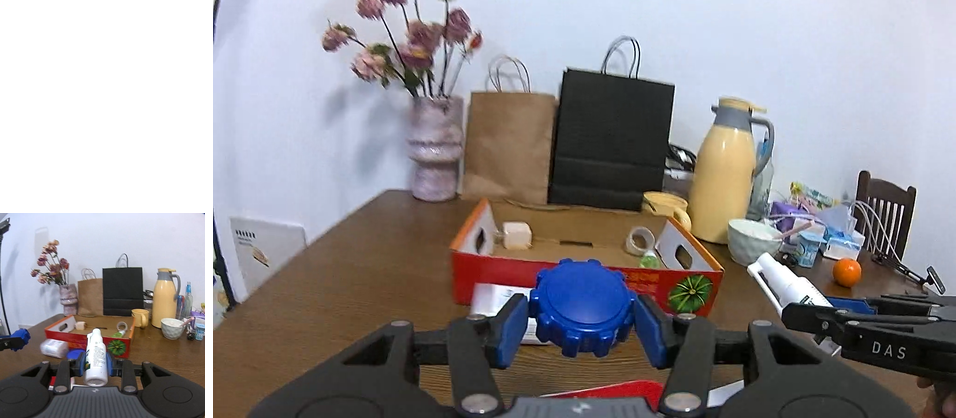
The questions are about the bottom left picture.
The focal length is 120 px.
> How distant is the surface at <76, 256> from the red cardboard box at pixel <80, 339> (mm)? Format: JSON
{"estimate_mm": 717}
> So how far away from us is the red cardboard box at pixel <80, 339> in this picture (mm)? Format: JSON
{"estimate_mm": 375}
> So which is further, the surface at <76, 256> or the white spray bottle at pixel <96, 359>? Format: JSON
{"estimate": "surface at <76, 256>"}
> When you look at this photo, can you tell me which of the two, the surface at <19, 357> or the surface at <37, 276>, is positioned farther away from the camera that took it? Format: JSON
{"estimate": "surface at <37, 276>"}
